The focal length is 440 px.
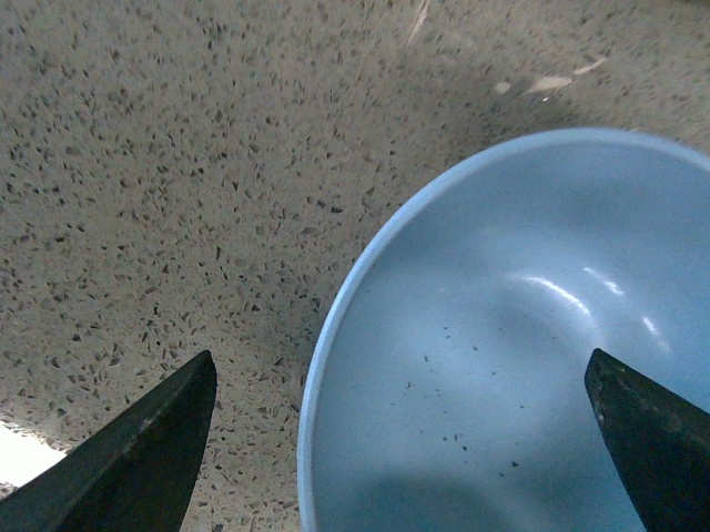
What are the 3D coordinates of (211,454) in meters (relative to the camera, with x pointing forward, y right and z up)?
(0.127, -0.041, -0.052)

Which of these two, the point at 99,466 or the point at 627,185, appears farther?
the point at 627,185

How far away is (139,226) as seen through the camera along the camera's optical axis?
0.418 feet

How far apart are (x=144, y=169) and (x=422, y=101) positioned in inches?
3.53

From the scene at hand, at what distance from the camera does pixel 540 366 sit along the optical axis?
0.467ft

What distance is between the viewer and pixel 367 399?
0.420ft

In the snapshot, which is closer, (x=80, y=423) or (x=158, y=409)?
(x=158, y=409)

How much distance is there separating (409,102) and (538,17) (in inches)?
2.43

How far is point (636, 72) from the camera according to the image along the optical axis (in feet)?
0.54

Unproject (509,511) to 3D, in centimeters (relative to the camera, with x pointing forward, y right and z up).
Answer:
(13.3, 4.7, -7.3)

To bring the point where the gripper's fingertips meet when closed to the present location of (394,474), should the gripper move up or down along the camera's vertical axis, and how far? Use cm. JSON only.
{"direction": "down", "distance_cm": 3.6}

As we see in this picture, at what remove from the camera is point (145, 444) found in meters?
0.07

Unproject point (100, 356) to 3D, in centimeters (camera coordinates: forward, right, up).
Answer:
(12.3, -7.1, -2.3)

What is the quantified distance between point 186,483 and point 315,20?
0.448 feet

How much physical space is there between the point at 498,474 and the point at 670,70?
0.532 ft

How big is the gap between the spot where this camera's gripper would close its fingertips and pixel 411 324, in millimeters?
34

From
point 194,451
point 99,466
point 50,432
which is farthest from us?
point 50,432

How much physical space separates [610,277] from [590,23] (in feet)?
0.33

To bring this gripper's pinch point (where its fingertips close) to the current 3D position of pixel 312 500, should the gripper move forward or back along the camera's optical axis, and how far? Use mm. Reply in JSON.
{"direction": "back", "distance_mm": 26}

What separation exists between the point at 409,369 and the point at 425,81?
95 mm

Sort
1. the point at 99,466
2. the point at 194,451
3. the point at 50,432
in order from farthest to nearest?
the point at 50,432 → the point at 194,451 → the point at 99,466

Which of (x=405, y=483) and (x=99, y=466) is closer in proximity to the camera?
(x=99, y=466)

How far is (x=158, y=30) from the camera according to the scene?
0.437 ft

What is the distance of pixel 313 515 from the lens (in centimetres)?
7.5

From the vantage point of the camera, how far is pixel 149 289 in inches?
4.99

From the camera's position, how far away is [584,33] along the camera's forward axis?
0.16 meters

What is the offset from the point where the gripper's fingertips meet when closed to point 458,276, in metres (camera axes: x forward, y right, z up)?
(0.032, 0.022, 0.020)
